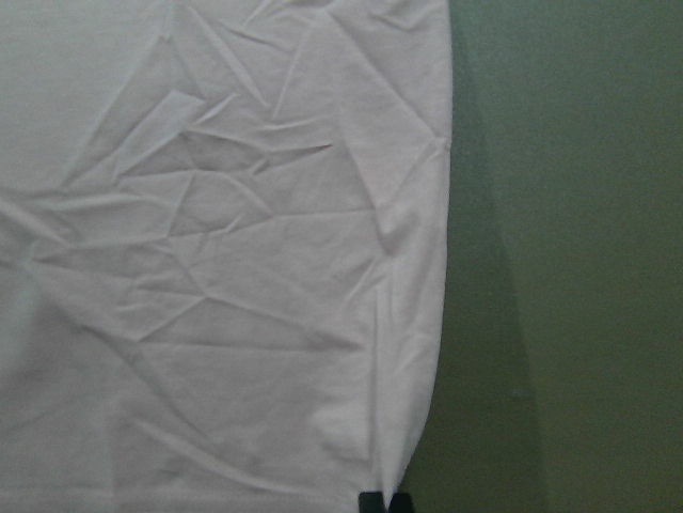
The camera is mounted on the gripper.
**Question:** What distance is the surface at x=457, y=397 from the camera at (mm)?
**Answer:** 184 mm

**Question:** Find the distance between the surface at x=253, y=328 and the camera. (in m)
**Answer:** 0.191 m

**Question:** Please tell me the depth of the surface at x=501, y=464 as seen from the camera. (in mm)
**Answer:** 181 mm

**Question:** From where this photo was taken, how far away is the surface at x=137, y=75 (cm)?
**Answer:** 20.4 cm

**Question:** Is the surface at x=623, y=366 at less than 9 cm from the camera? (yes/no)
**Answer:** no

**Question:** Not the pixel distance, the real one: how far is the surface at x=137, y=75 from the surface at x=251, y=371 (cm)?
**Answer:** 13.0 cm

